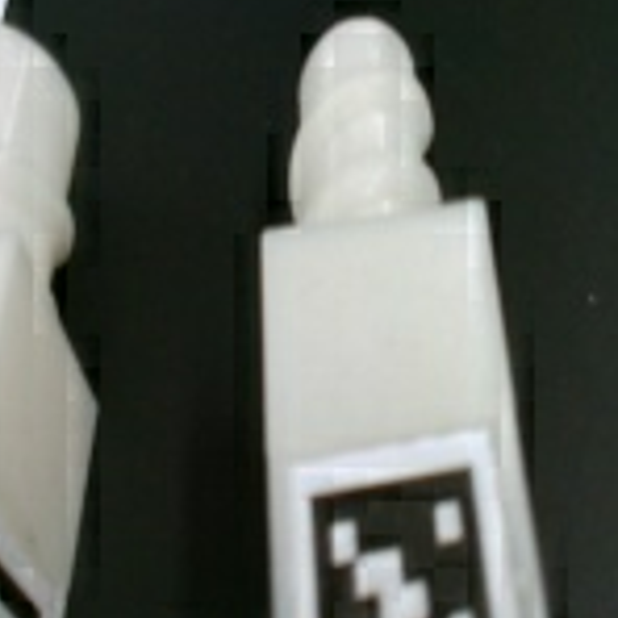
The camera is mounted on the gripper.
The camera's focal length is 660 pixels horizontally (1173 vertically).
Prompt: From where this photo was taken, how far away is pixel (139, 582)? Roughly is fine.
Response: 11 cm from the camera.

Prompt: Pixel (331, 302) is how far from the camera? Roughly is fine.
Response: About 8 cm from the camera.

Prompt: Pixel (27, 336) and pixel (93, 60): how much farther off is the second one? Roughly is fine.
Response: About 5 cm further away.

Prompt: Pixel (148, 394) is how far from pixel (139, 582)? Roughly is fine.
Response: My estimate is 2 cm.

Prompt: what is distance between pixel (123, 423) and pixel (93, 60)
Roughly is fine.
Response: I get 5 cm.

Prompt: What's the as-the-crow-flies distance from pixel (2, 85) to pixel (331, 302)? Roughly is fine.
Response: 6 cm

